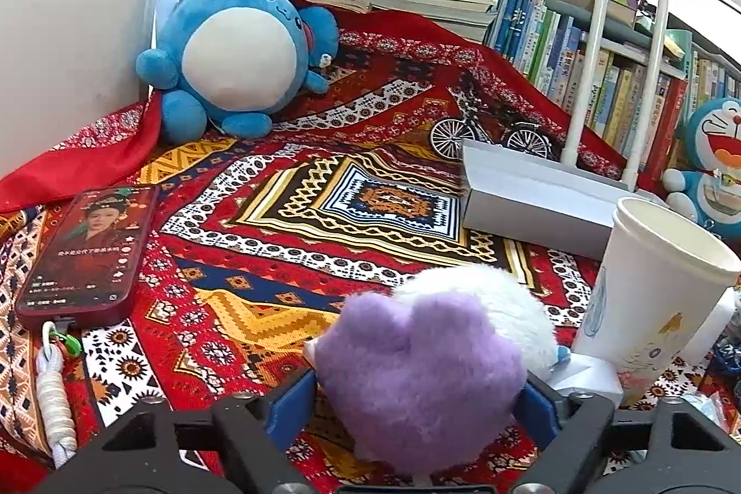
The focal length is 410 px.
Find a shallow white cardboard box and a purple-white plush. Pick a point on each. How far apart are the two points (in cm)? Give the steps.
Shallow white cardboard box: pixel (563, 220), depth: about 32.7 cm
Purple-white plush: pixel (422, 381), depth: about 13.3 cm
Difference across the image: about 14.6 cm
Depth difference = 32.7 - 13.3 = 19.4 cm
Straight-line distance = sqrt(difference across the image^2 + depth difference^2) = sqrt(14.6^2 + 19.4^2) = 24.3 cm
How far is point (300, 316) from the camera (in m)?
0.206
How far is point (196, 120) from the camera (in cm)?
40.4
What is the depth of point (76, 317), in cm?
15.6
